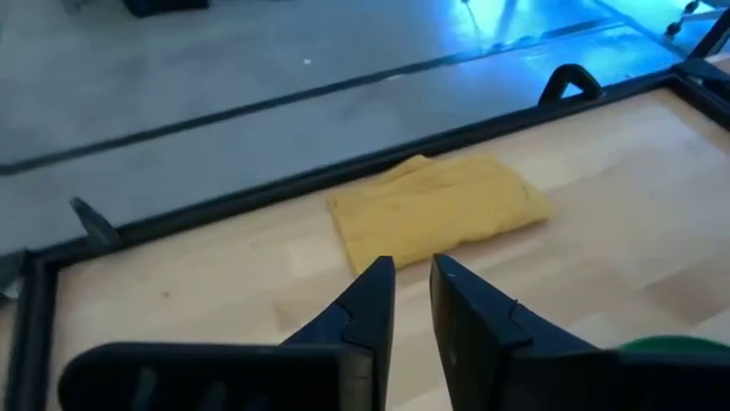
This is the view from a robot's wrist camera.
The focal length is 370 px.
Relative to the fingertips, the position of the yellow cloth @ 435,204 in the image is higher.
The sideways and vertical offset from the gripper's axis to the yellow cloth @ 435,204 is 0.063 meters to the right and 0.081 meters down.
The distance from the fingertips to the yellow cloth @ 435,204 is 0.312 meters.
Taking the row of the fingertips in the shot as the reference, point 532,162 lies above it.
